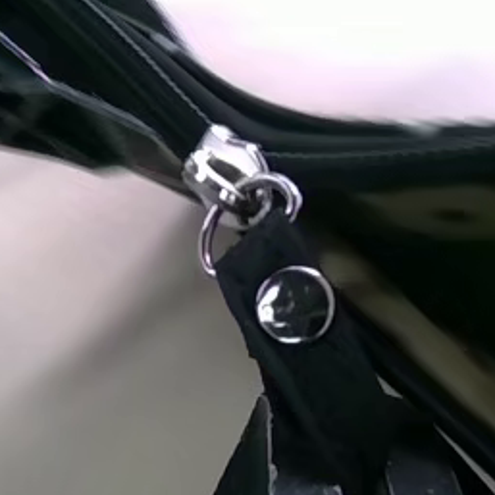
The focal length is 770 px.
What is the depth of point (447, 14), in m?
0.247
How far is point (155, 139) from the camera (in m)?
0.095
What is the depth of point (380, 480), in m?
0.073
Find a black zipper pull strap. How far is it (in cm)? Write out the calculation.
Location: (309, 341)
Edge pixels: (252, 230), (367, 486)
Size in pixels = sqrt((367 - 252)**2 + (486 - 230)**2) = 281 px
True size ~ 3.0 cm
Distance = focal length * true size / size in pixels = 770 * 3.0 / 281 = 8.2 cm
